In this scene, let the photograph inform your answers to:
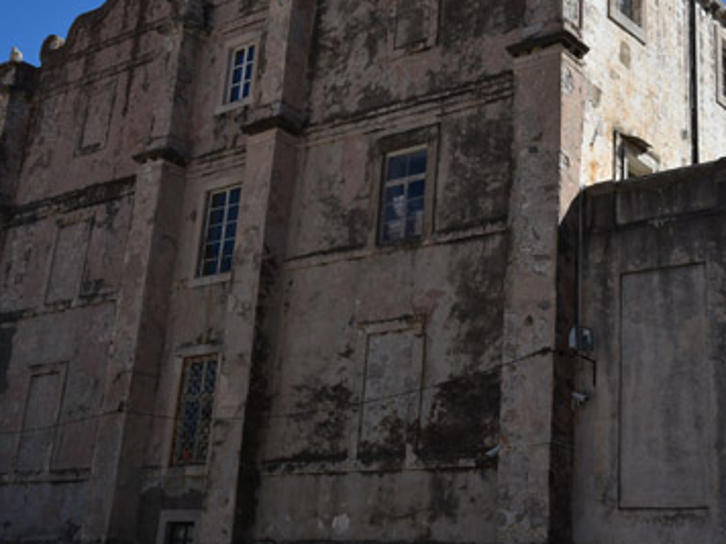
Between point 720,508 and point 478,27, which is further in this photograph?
point 478,27

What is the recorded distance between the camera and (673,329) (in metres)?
16.5

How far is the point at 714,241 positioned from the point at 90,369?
46.4 ft

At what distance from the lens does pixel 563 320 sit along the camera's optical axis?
56.9 feet

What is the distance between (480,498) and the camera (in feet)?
57.5

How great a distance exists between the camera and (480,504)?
17503 millimetres

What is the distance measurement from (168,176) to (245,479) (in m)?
7.33

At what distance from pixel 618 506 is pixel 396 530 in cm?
376

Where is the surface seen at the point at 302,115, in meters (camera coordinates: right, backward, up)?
(-1.19, -22.81, 3.10)

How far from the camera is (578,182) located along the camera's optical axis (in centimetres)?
1819

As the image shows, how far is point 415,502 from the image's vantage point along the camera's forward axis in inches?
723

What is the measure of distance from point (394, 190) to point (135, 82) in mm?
9580

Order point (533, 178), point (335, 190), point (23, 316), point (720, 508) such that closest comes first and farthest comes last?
point (720, 508) < point (533, 178) < point (335, 190) < point (23, 316)

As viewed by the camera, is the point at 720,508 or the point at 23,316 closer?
the point at 720,508

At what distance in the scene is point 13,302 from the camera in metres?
28.1

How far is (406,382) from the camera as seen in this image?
19.2 metres

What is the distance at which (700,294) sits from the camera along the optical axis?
16.4m

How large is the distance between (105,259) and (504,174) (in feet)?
35.5

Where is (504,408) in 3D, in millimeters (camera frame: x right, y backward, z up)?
(2097, -17264, -2012)

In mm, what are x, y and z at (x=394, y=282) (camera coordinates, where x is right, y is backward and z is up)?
(543, -19947, -169)

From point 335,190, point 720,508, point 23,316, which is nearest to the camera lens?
point 720,508

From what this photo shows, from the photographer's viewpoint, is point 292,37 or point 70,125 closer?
point 292,37

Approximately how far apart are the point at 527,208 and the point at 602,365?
270 cm
